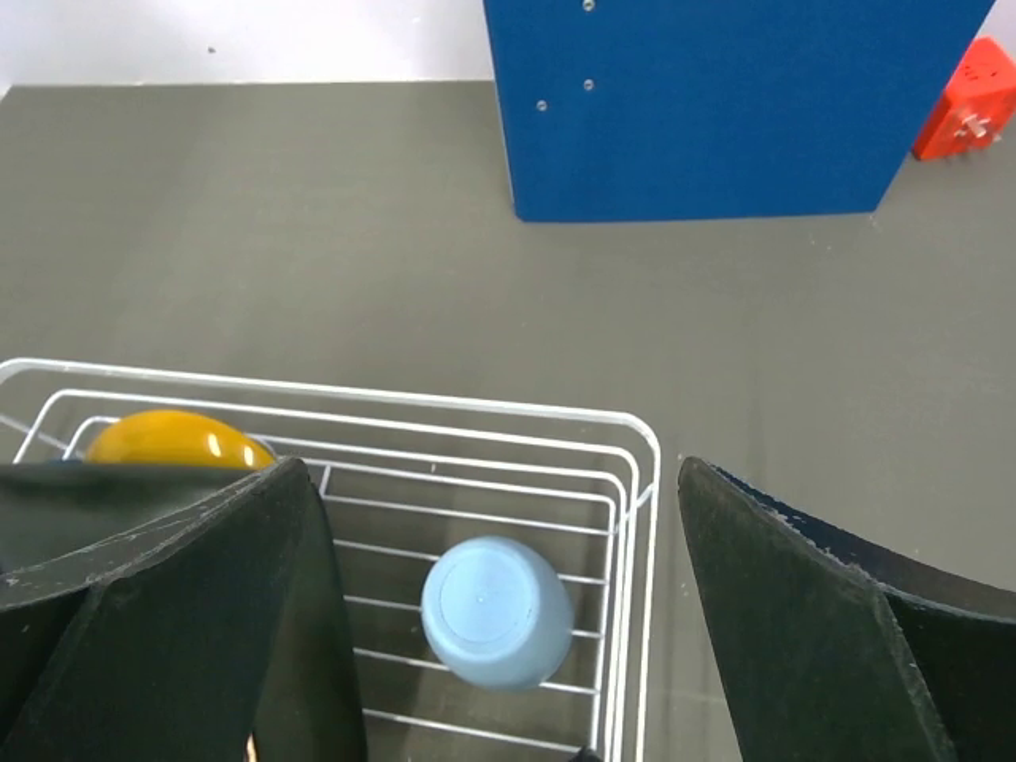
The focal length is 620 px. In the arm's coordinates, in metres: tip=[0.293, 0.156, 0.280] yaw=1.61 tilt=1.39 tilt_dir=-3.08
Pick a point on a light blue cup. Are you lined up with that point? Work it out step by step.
Light blue cup: pixel (497, 610)
Where the gripper would land if lowered straight down: (539, 592)
Gap right in the picture ≈ -0.018 m
Gap up in the picture ≈ -0.008 m
Picture right, in the arm's axes = (cos(yaw), sin(yaw)) = (cos(1.61), sin(1.61)) = (-0.039, 0.999)
Picture up, in the arm's axes = (-sin(yaw), cos(yaw)) = (-0.999, -0.039)
Move = gap right · picture right + gap up · picture up = -0.018 · (-0.039, 0.999) + (-0.008) · (-0.999, -0.039) = (0.009, -0.018) m
Goal = tip + move = (0.293, 0.156) + (0.009, -0.018) = (0.302, 0.138) m
Distance to move = √(0.009² + (-0.018)²) = 0.02012 m
Lined up (within 0.02 m)? 0.02012 ≥ 0.02, so no
